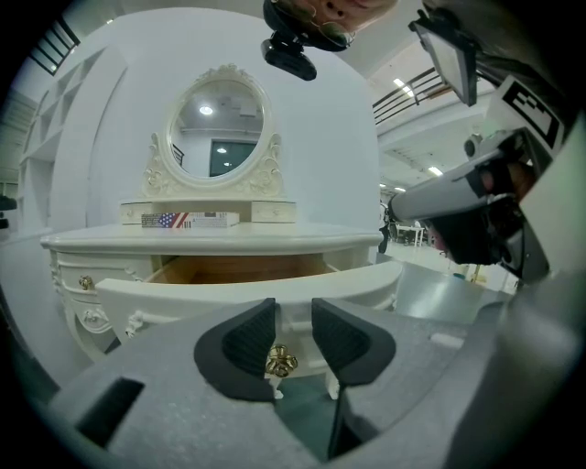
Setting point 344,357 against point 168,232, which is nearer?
point 344,357

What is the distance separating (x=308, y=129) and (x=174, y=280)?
863 mm

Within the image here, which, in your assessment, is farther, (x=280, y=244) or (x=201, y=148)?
(x=201, y=148)

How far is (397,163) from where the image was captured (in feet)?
11.10

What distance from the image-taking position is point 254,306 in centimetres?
9.2

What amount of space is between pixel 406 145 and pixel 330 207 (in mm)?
3446

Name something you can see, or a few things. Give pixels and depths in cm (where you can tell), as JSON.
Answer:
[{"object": "flag-printed box", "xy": [189, 221], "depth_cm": 28.8}, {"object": "oval mirror", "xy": [217, 128]}]

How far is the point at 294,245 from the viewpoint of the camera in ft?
0.74

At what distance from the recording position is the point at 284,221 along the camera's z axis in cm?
52.6

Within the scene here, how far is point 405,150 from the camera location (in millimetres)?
2769

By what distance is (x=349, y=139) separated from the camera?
2.459 ft

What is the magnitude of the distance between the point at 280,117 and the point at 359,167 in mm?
563

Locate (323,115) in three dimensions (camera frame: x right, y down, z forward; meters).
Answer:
(0.183, -0.707, 0.673)

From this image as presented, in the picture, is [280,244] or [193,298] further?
[280,244]

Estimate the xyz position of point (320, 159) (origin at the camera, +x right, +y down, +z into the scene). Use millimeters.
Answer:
(148, -405, 701)

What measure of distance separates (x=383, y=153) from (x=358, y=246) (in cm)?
407.4

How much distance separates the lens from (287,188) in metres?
0.66

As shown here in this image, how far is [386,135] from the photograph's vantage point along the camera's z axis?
92.86 inches
